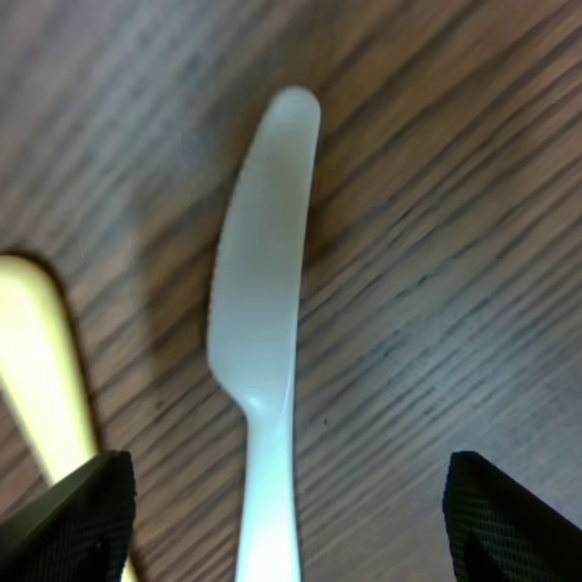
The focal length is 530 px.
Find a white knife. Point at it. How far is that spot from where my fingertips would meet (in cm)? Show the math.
Where the fingertips would meet: pixel (278, 481), depth ≈ 9.5 cm
White knife: pixel (254, 301), depth ≈ 13.4 cm
Forward = object depth − fingertip depth = 13.4 − 9.5 = 3.9 cm
Right of the fingertips ≈ -0.6 cm
Down from the fingertips ≈ -3.2 cm
Straight-line distance = √(forward² + right² + down²) = √(3.9² + (-0.6)² + (-3.2)²) = 5.1 cm
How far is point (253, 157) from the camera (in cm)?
12.1
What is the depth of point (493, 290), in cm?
13.5
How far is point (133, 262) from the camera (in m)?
0.130
